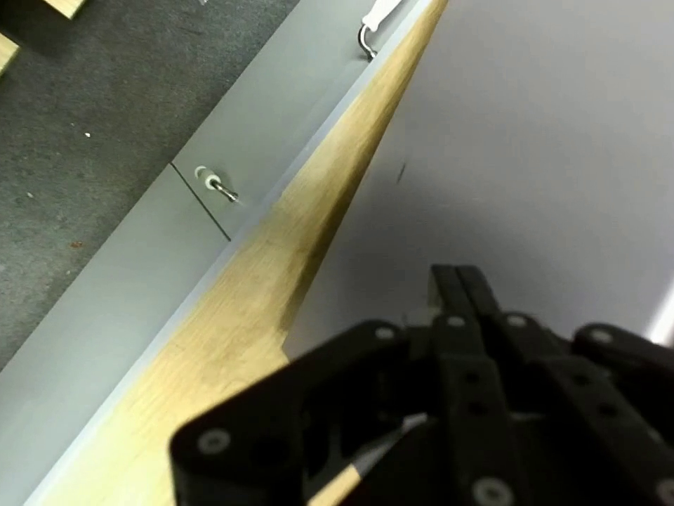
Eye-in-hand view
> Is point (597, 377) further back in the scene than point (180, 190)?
No.
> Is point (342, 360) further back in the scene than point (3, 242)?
No.
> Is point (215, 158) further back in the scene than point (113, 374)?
Yes.
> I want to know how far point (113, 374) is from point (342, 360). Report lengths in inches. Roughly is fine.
18in.
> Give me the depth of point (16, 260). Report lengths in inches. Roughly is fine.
46in.
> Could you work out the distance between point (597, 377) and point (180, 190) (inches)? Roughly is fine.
33in.
